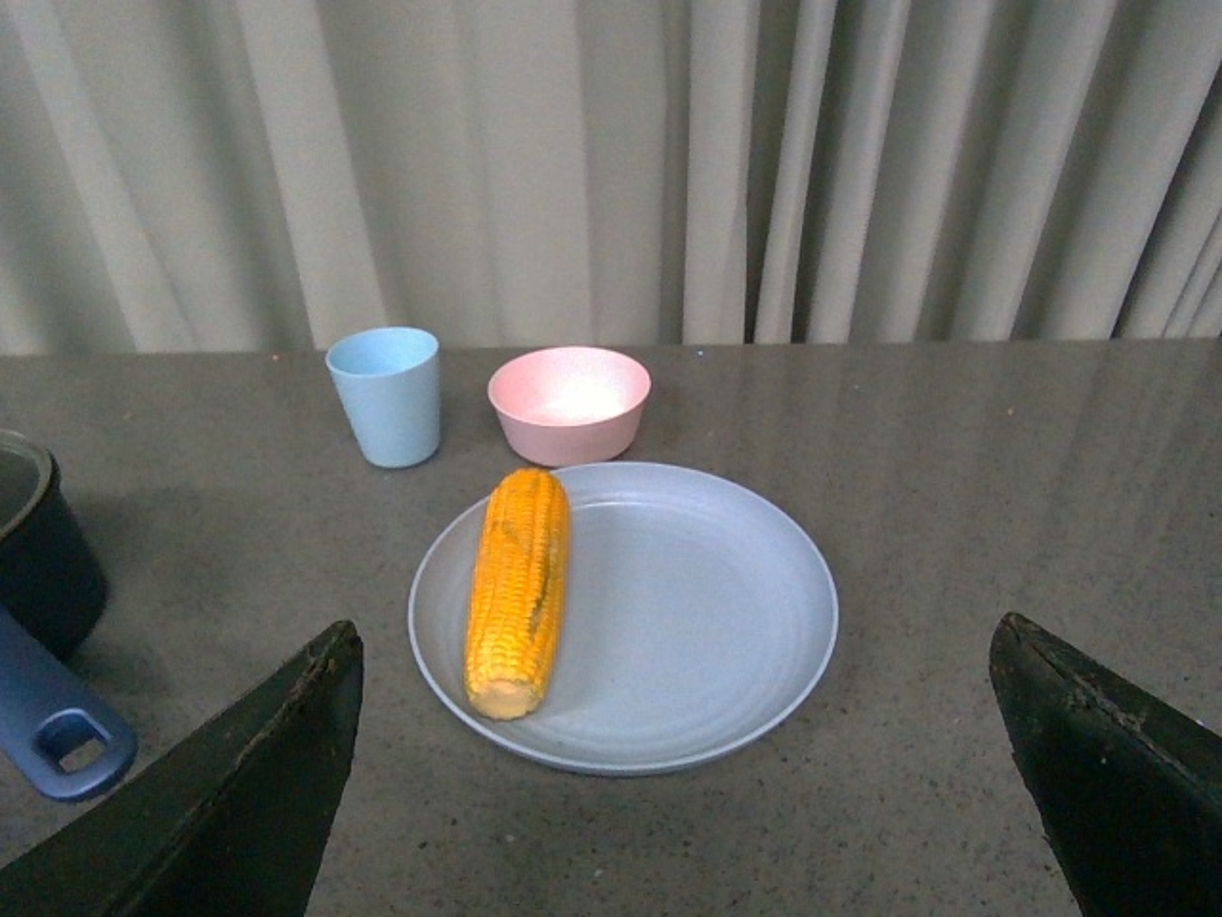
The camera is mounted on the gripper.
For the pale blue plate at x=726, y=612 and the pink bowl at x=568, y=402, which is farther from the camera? the pink bowl
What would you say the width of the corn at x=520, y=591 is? 4.6 centimeters
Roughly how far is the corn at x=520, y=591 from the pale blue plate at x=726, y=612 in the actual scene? 11.7 centimeters
